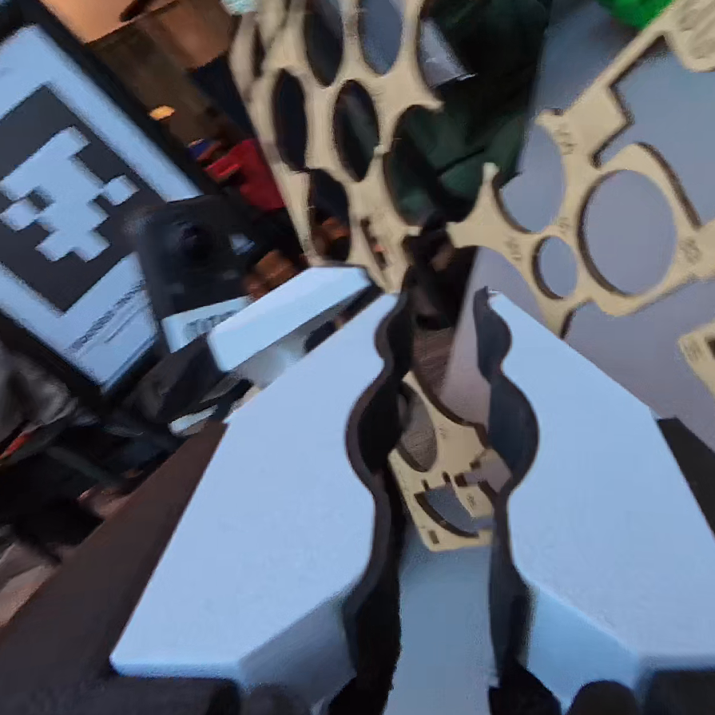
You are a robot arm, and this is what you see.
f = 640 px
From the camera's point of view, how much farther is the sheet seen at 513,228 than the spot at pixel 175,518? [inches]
2.1 inches.
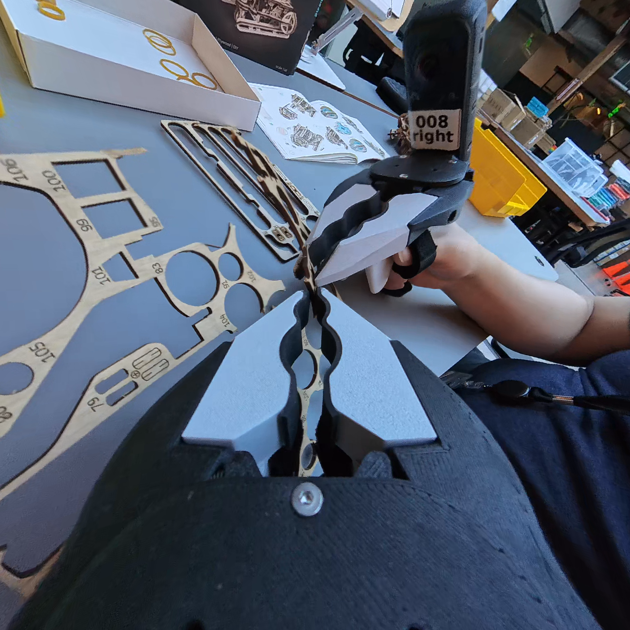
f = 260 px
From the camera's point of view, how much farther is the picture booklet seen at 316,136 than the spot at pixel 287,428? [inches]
11.6 inches.
